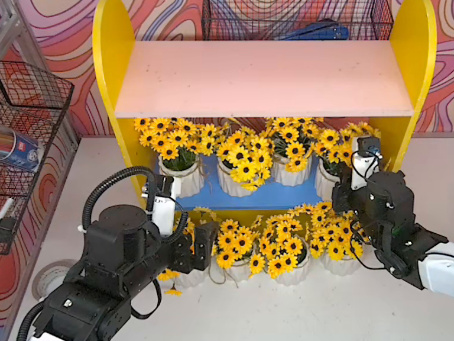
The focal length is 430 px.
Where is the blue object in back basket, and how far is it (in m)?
(326, 30), 0.903 m
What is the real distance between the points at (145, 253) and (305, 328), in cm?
45.9
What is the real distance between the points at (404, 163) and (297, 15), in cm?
43.8
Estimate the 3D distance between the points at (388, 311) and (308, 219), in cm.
25.6
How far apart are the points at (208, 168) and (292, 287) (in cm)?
31.3
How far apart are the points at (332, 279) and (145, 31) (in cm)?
71.6
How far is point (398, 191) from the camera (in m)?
0.637
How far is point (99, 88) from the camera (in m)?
0.665
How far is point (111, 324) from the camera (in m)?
0.495
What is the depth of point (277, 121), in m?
0.853
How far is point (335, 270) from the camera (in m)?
0.941
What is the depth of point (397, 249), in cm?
64.7
